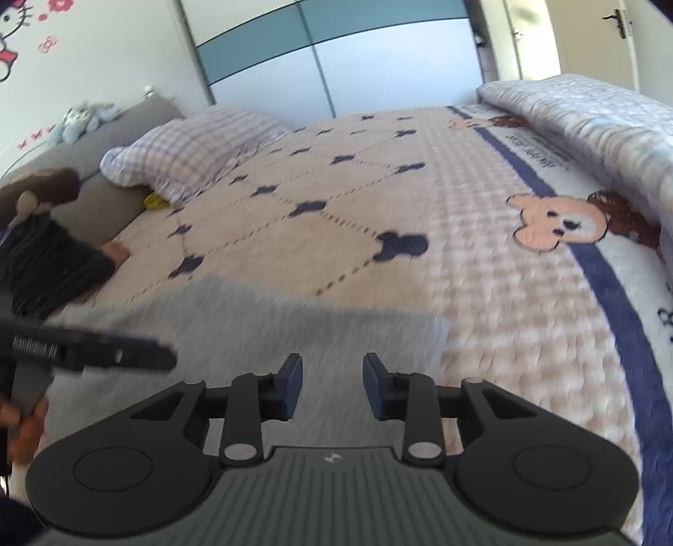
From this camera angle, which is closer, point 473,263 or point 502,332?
point 502,332

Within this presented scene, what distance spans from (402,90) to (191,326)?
166.1cm

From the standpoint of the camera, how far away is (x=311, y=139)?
39.46 inches

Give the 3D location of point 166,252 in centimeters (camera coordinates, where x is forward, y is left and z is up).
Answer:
(52.6, 30.8, 6.1)

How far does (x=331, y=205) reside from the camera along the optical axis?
47.1cm

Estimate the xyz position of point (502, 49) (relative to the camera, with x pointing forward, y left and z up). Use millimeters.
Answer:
(2292, -1868, 2577)

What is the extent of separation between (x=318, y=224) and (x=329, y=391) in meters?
0.276

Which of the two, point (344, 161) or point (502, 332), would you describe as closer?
point (502, 332)

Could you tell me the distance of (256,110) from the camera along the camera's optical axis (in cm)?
167.1

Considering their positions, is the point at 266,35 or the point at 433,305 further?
the point at 266,35

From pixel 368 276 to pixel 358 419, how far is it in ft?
0.501

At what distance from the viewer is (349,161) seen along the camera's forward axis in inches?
26.49

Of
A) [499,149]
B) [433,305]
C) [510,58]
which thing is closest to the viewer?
[433,305]

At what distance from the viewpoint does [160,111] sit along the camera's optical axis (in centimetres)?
110.0

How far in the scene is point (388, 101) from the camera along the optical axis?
4.867ft

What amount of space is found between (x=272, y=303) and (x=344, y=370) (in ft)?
0.302

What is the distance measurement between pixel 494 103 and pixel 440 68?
0.768 meters

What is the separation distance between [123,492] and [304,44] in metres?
1.910

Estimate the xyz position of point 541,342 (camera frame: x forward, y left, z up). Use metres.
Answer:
(0.180, -0.146, -0.040)

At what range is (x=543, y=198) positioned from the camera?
313 millimetres

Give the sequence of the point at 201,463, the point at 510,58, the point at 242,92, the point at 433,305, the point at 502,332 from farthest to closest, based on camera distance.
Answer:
1. the point at 510,58
2. the point at 242,92
3. the point at 433,305
4. the point at 502,332
5. the point at 201,463

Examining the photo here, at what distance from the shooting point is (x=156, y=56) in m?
1.197

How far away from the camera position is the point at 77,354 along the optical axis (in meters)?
0.119
